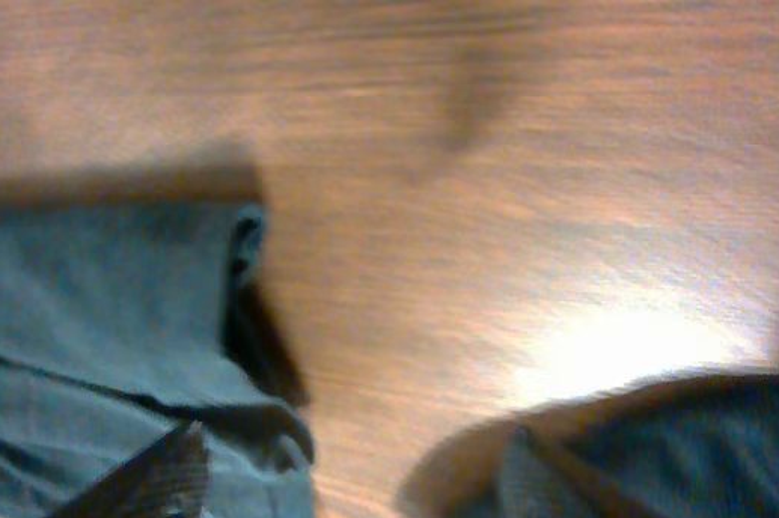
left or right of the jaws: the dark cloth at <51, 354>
Left.
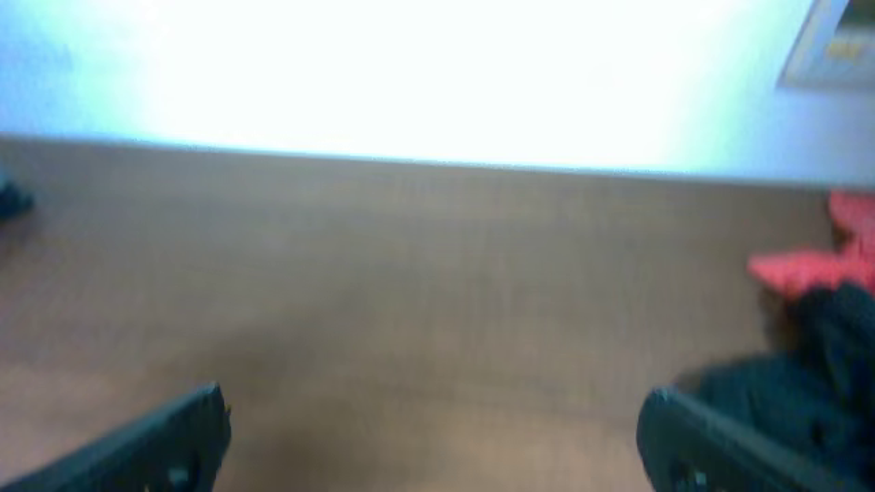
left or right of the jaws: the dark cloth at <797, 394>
Right.
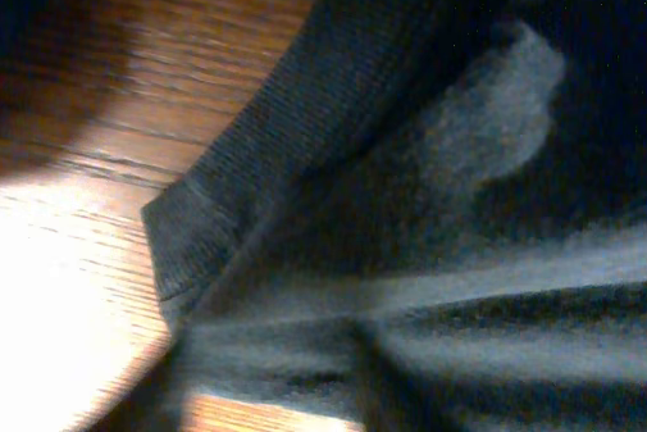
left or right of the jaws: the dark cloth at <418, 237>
Right.
